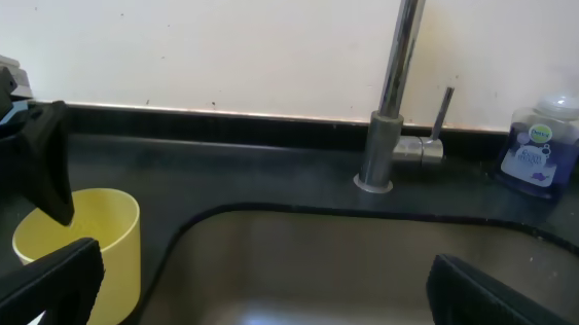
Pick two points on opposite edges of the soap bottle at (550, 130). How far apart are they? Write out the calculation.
True span: about 12.4 cm
Endpoints: (520, 190), (568, 95)
Span in the image = sqrt((568 - 520)^2 + (190 - 95)^2) = 106 px
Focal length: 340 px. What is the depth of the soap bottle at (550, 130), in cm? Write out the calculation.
Depth = focal length * true span / span in the image = 340 * 12.4 / 106 = 39.8 cm
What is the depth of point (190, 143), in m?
0.508
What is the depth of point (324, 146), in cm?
50.0
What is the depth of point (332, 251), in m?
0.410
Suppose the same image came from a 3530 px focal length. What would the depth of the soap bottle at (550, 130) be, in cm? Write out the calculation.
Depth = focal length * true span / span in the image = 3530 * 12.4 / 106 = 412.9 cm
